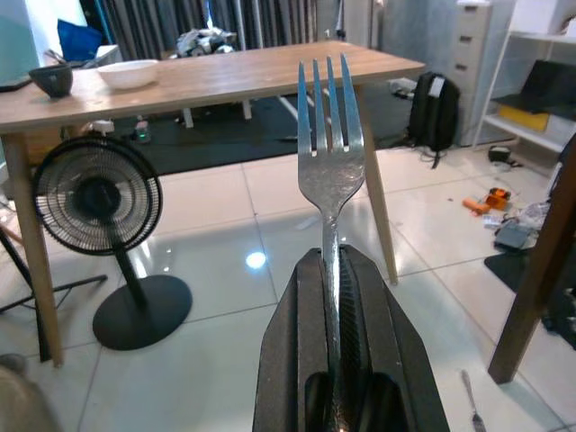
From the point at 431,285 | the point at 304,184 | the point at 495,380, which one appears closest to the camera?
the point at 304,184

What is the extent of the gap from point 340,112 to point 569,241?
70.4 centimetres

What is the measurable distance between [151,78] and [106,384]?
80.5 cm

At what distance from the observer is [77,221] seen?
919 millimetres

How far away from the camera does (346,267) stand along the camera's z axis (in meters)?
0.09

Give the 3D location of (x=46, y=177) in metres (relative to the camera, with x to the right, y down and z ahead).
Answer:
(-0.589, -0.079, 0.881)

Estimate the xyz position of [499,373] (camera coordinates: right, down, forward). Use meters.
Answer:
(0.512, 0.394, 0.876)

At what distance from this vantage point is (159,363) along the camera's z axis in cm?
100.3

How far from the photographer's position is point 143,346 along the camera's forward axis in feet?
3.42

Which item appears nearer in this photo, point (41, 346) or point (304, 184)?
point (304, 184)

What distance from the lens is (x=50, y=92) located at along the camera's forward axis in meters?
0.87

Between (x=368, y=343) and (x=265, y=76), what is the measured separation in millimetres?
900

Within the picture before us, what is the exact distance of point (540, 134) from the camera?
166.8 cm

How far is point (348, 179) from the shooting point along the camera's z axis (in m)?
0.12

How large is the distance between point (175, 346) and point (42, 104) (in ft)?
2.33

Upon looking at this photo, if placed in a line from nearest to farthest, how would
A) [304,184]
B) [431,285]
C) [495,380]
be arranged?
[304,184], [495,380], [431,285]

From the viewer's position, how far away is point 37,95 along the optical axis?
0.93 meters

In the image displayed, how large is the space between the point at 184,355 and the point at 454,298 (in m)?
0.83

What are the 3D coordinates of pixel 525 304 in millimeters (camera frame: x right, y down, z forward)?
(498, 199, 762)

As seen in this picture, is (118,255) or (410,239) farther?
(410,239)

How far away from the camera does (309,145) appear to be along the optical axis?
132 millimetres

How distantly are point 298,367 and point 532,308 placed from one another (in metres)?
0.86

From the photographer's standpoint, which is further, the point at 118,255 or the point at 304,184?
the point at 118,255
